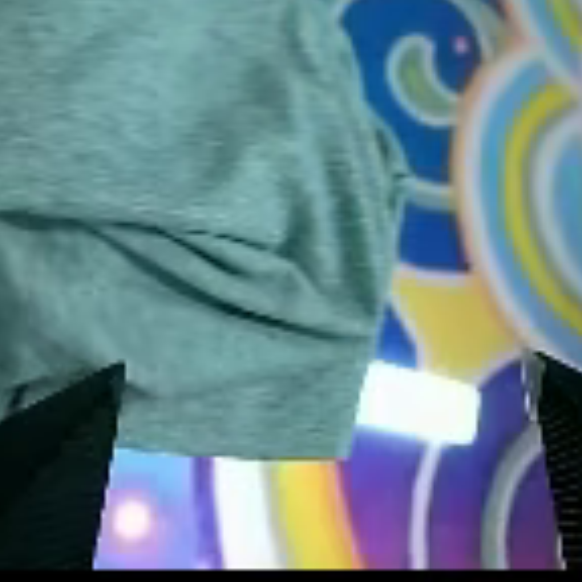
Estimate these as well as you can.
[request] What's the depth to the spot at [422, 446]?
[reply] 41.1 centimetres
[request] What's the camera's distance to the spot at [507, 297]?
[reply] 44.8 centimetres
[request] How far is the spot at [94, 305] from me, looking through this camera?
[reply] 34.1 centimetres
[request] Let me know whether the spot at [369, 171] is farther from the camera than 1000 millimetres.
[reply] no
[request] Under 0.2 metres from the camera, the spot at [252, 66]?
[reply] no
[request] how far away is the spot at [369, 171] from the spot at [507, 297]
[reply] 9.0 centimetres
